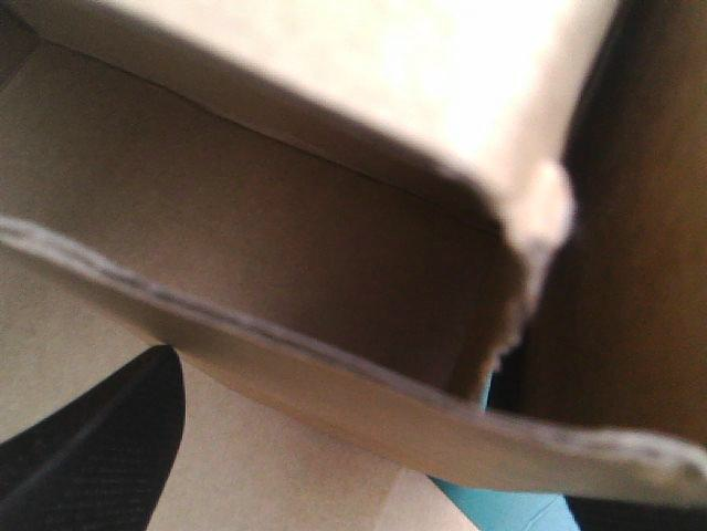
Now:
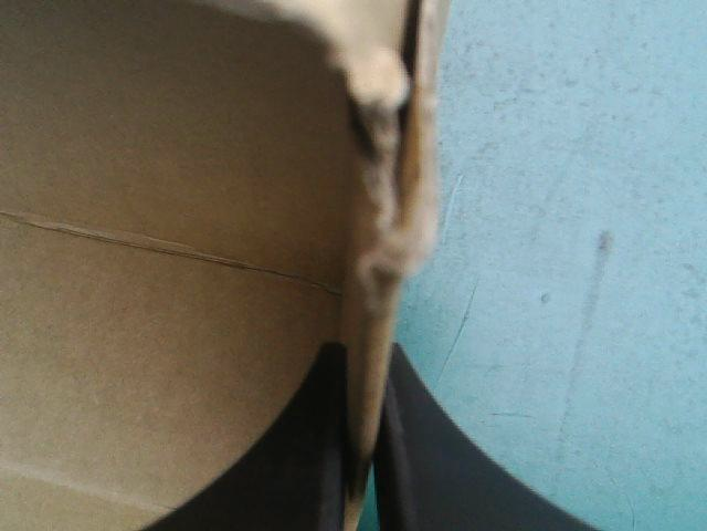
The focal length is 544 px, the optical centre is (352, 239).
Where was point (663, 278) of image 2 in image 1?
out of view
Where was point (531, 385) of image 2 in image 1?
out of view
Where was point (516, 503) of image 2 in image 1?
on the gripper
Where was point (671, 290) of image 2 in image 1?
out of view
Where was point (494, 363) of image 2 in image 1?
out of view
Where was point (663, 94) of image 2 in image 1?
out of view
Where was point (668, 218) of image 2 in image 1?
out of view
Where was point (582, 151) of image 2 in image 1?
out of view
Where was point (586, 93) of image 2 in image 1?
out of view
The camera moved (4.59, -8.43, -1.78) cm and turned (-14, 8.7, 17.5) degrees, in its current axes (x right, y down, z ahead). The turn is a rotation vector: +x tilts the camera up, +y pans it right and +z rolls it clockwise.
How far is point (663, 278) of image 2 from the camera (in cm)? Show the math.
Same point in image 1: out of view, so can't triangulate
Depth ≈ 25.1 cm
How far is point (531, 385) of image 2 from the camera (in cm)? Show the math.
Same point in image 1: out of view, so can't triangulate
Depth ≈ 25.0 cm
